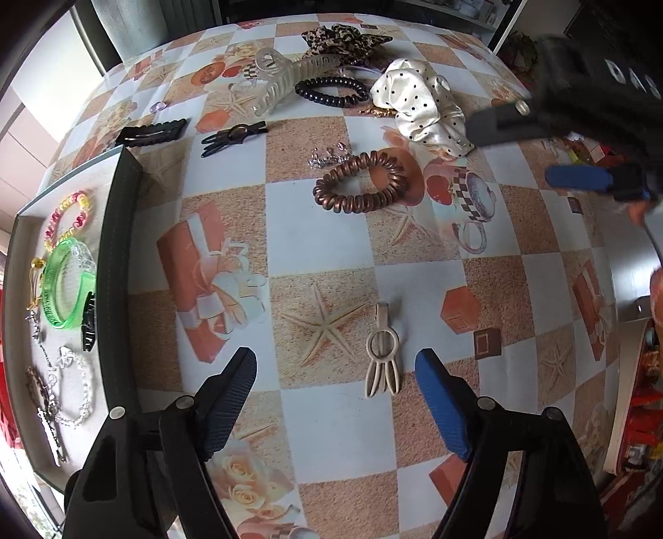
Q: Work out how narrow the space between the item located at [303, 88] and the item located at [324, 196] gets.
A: 7.0 centimetres
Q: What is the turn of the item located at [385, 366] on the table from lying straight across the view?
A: 88 deg
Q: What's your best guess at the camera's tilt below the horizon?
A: 75 deg
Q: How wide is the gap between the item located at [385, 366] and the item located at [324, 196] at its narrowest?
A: 5.4 centimetres
